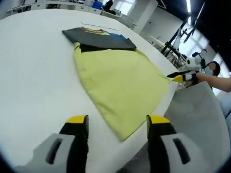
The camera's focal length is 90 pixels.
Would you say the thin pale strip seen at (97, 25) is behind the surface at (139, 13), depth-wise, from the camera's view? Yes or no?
No

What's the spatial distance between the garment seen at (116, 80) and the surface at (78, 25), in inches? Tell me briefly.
The 3D distance between the garment seen at (116, 80) and the surface at (78, 25) comes to 15.3 inches.

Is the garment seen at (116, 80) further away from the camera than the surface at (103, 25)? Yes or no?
No

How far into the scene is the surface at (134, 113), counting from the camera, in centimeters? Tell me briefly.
Along the camera's viewing axis, the surface at (134, 113) is 17.5 centimeters out.

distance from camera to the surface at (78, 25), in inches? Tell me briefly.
Measured from the camera, the surface at (78, 25) is 14.0 inches away.

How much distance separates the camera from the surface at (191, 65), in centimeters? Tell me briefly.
From where the picture was taken, the surface at (191, 65) is about 29.3 centimeters away.

